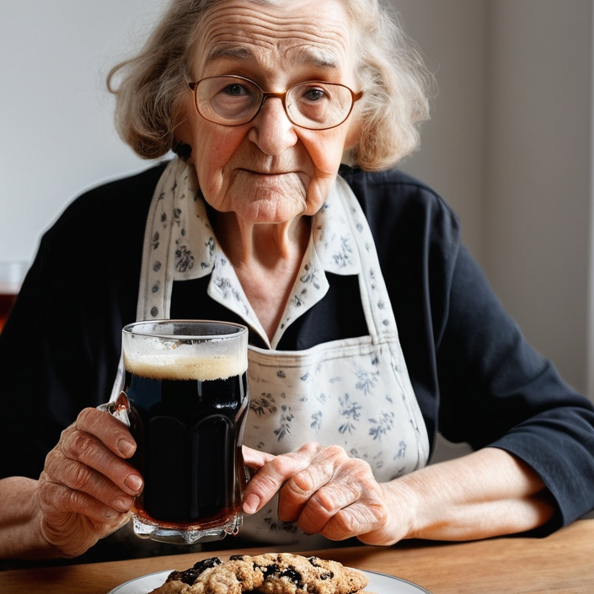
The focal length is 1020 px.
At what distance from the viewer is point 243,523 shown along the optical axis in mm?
1385

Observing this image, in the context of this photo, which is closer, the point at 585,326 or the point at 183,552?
the point at 183,552

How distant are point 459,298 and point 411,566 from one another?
0.53 m

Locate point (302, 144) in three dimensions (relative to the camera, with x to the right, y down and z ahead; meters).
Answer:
(0.01, -0.20, 1.36)

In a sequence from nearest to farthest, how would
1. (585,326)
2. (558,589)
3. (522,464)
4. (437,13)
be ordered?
(558,589)
(522,464)
(585,326)
(437,13)

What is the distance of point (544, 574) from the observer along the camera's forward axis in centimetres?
110

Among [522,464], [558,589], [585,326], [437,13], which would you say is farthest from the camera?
[437,13]

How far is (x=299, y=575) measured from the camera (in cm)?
91

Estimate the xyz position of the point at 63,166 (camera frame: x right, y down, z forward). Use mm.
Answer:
(-691, -386, 3000)

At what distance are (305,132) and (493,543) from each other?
1.88 ft

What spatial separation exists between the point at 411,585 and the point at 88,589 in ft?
1.07

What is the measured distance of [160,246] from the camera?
1456mm

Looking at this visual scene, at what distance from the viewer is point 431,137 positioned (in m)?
3.27

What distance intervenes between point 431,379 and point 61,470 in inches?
25.4

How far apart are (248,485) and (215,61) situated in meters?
0.60

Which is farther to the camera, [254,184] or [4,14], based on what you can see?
[4,14]

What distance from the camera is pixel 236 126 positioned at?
134cm

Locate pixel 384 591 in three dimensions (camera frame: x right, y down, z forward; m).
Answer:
(0.08, 0.29, 0.99)

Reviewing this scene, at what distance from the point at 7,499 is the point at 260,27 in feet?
2.23

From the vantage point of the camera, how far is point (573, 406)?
1.50 metres

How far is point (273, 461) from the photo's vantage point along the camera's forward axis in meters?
1.06

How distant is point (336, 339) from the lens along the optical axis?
147 cm

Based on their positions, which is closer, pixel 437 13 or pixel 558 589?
pixel 558 589
